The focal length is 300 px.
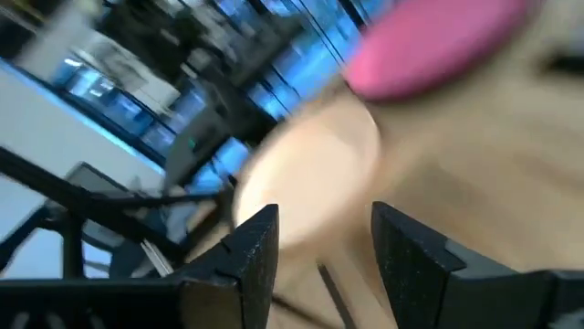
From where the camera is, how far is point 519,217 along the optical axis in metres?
0.30

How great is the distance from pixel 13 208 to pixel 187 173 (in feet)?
7.68

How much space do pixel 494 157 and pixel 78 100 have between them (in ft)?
12.41

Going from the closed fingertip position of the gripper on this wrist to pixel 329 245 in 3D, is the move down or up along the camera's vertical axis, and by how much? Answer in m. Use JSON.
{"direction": "down", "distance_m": 0.049}

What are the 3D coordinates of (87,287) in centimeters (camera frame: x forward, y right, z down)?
(3.5, -2.5, 1.5)

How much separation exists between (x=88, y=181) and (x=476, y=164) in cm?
238.5

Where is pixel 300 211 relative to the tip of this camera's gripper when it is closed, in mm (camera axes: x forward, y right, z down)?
(190, -6, 28)

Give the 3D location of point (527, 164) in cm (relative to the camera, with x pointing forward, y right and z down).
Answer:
(32.5, 25.7, -0.1)

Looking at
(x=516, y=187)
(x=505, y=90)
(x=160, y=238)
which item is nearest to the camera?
(x=505, y=90)

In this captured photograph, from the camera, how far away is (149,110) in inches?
122.02

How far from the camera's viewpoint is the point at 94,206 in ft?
2.03

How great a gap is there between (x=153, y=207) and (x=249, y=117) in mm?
296

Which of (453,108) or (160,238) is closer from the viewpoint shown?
(453,108)

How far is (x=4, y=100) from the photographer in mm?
2743

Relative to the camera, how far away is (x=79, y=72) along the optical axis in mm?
2963

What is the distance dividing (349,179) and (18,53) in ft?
12.63

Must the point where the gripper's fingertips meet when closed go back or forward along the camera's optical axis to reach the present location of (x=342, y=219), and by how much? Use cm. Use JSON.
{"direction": "forward", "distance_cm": 14.5}

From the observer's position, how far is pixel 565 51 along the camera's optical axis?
36.4 centimetres

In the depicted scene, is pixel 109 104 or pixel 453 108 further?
pixel 109 104

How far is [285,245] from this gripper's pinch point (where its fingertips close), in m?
0.18

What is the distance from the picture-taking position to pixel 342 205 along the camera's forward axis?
265 millimetres

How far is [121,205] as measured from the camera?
641mm

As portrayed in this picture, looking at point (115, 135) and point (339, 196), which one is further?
point (115, 135)

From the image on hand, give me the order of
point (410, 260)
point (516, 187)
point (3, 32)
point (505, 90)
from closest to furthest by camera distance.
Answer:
point (410, 260), point (505, 90), point (516, 187), point (3, 32)

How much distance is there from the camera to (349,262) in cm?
40.6

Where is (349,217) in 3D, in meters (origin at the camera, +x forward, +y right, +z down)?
(0.250, 0.045, 0.043)
